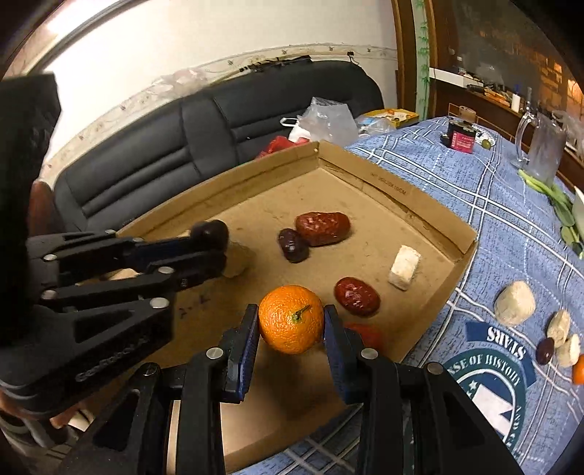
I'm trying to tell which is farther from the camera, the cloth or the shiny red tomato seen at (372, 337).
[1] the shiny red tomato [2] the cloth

2

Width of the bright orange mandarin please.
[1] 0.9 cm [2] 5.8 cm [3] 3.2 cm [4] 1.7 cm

3

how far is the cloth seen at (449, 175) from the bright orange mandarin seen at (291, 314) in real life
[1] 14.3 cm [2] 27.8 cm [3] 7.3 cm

2

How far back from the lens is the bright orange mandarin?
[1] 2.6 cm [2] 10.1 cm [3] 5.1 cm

2

